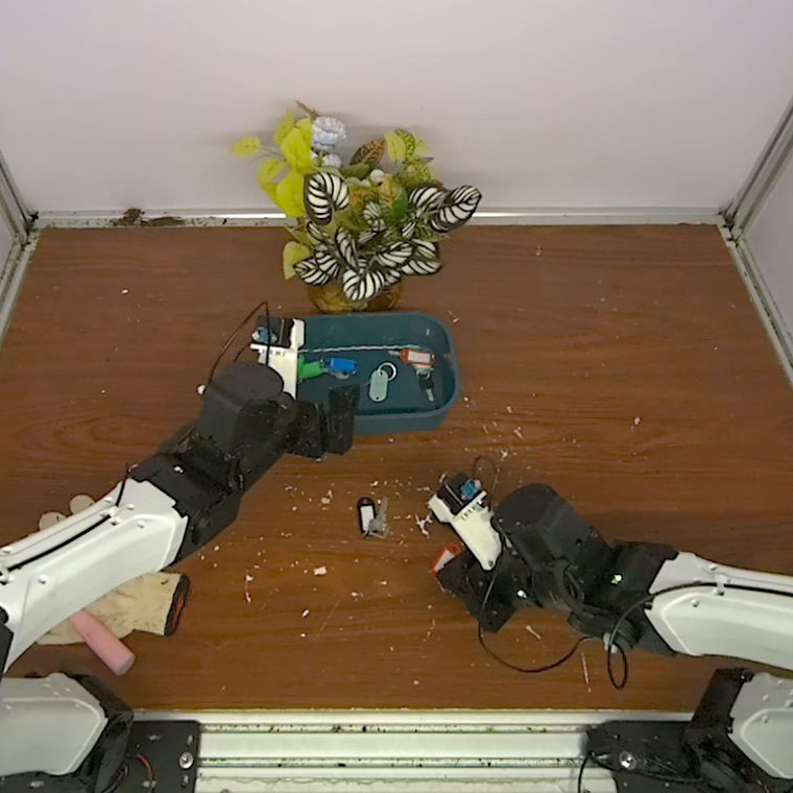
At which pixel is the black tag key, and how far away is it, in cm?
(371, 518), 91.3 cm
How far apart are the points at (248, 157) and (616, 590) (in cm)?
67.2
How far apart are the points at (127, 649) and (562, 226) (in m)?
0.891
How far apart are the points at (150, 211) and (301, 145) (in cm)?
42.4
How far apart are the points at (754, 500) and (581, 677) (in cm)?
32.9
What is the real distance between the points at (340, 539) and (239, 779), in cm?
26.1
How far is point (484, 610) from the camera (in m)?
0.746
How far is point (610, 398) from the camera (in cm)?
102.4
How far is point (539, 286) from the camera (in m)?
1.168
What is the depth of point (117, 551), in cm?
54.5
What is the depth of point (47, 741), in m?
0.589
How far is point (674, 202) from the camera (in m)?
1.273
